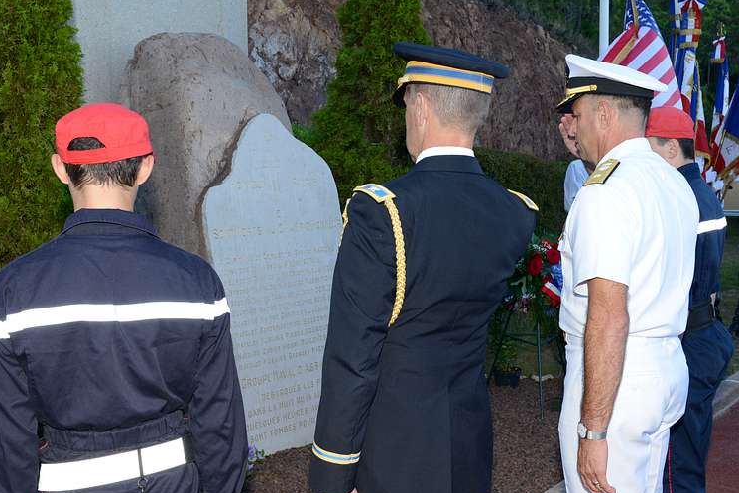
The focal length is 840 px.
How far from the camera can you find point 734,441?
6762 mm

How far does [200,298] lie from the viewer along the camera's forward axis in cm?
242

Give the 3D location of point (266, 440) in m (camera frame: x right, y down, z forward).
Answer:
(-0.66, 1.24, 5.41)

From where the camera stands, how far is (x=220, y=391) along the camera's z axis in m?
2.48

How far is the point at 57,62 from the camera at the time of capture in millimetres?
5328

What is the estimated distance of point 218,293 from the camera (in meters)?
2.50

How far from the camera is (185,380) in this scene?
2.42 m

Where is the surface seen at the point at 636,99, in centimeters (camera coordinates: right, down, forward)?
(102, -56, 322)

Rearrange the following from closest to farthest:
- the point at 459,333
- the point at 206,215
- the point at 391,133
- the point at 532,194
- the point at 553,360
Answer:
the point at 459,333 → the point at 206,215 → the point at 391,133 → the point at 553,360 → the point at 532,194

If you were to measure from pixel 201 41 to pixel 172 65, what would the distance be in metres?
0.42

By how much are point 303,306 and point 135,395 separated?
3.24m

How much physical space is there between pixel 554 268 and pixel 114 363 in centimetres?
492

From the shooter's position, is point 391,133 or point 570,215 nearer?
point 570,215

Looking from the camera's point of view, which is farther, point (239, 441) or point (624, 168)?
point (624, 168)

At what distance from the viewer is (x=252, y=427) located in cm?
533

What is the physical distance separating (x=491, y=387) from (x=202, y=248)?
11.9 feet

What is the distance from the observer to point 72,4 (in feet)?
18.5

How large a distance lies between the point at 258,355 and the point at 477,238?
2.87 metres

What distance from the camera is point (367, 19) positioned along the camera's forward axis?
704 cm

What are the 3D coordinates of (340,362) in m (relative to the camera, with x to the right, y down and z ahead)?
(-0.08, 0.34, 2.49)

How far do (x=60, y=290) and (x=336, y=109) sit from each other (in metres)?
5.18

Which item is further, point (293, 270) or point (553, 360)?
point (553, 360)

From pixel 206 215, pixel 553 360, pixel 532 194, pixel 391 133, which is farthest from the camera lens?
pixel 532 194
